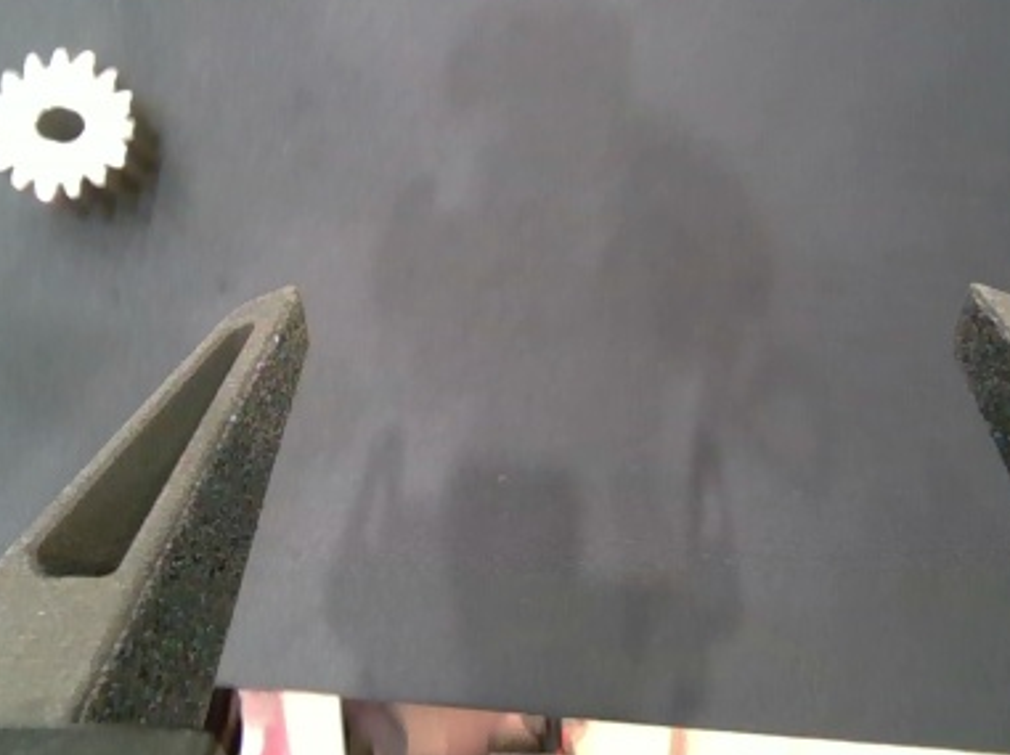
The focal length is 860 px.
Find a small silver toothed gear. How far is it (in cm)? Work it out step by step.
Position in the image: (72, 139)
Opposite edges: (6, 171), (131, 96)
Size in the image = √((131 - 6)² + (171 - 96)²) = 146 px
Real size ≈ 4.1 cm
Distance from the camera = focal length · real size / size in the image = 860 · 4.1 / 146 = 24.2 cm
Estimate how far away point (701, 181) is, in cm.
28.9
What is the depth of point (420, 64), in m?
0.28
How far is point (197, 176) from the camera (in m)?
0.27
